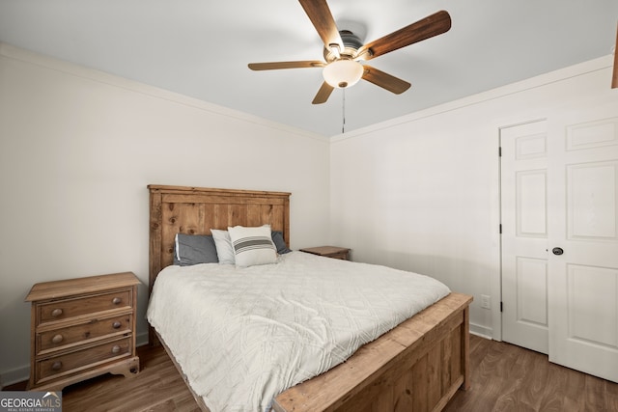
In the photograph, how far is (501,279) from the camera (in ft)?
8.41

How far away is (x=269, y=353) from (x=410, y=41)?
1.68 m

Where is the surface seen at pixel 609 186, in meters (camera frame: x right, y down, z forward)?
(2.29, -0.15, 2.01)

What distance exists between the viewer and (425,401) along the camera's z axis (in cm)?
147

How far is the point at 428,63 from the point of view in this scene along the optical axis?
2.10m

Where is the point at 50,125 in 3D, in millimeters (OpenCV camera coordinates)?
(-2027, -629, 2070)

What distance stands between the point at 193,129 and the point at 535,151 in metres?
3.34

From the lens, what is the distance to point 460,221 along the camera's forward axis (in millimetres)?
2848

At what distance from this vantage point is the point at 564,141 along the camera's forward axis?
2.19 meters

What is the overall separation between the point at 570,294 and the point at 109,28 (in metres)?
3.95

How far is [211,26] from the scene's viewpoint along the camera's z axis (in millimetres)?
1702

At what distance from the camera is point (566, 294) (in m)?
2.16

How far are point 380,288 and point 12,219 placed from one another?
8.82 ft

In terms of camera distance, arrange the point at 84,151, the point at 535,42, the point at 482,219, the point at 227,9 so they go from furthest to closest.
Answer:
the point at 482,219 > the point at 84,151 > the point at 535,42 > the point at 227,9

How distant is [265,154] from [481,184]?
2489mm

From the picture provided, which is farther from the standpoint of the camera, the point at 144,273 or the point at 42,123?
the point at 144,273

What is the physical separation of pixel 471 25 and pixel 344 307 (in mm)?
1904

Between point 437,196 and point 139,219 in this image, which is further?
point 437,196

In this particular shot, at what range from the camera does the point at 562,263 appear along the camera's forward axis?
7.18 ft

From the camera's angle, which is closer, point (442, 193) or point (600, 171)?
point (600, 171)

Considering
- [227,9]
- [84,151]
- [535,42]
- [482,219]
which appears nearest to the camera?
[227,9]

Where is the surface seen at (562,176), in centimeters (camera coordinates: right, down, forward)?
(211, -25, 219)

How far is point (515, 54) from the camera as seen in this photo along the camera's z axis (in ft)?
6.57
